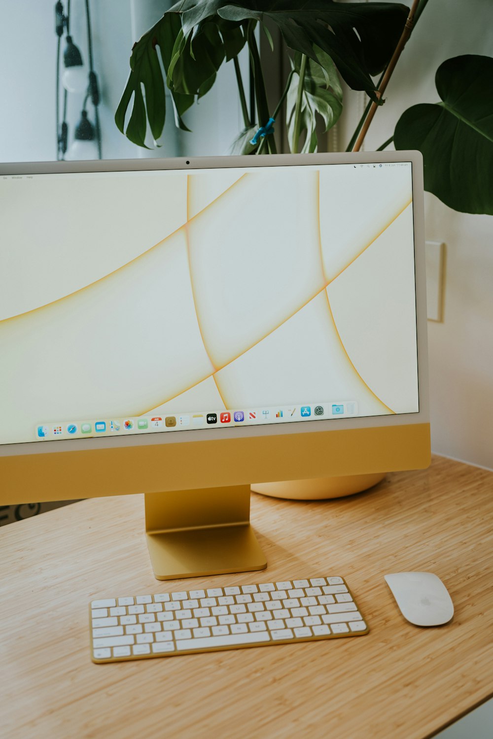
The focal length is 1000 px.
- Estimate the camera's range to the white computer mouse. Use millimeters. A rough figure will do. Number only.
= 1040
- Give me the depth of the white keyboard. Use millimeters. A rough figure will do. Number only.
= 1009
- Tell me how far into the scene the wall outlet plate sits, measured from the camera. Use millimeters. A rough figure will do. Number only.
= 1445
- Nearer to camera: the surface at [441, 299], or the surface at [466, 618]?
= surface at [466, 618]
- Let me know the depth of the surface at [182, 441]. Use millimeters. A rough figure will do. Number only.
= 1066
- The surface at [300, 456] closer than 3000 mm to the lens? Answer yes or no.
= yes
